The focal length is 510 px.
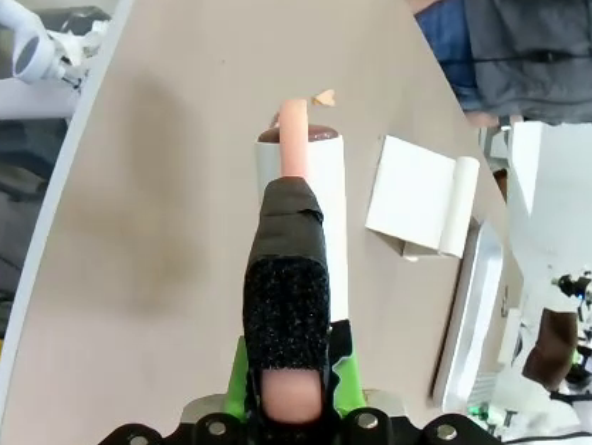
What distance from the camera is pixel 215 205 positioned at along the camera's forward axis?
332 millimetres

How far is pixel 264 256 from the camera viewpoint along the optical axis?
10.7cm

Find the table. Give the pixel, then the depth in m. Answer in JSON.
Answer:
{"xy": [209, 105], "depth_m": 0.314}

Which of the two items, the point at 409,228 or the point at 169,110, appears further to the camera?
the point at 409,228

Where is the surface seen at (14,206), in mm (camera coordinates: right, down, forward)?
(-615, -30, 1018)

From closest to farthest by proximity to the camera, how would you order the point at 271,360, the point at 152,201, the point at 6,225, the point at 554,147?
the point at 271,360
the point at 152,201
the point at 6,225
the point at 554,147

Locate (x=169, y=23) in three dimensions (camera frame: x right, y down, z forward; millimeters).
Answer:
(-72, -115, 277)

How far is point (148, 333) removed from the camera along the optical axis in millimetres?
296

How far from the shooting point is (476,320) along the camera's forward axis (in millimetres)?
1093

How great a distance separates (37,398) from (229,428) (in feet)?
0.609

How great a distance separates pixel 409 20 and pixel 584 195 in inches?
138.87

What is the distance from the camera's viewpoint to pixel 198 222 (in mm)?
320

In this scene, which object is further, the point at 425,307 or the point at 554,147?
the point at 554,147

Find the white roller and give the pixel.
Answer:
[337, 233]

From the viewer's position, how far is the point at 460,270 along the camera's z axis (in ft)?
2.941

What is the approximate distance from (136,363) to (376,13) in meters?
0.401

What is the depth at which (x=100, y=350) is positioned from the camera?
267 millimetres

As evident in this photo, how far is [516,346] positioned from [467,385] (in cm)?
176.4

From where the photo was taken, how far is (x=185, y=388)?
1.083ft
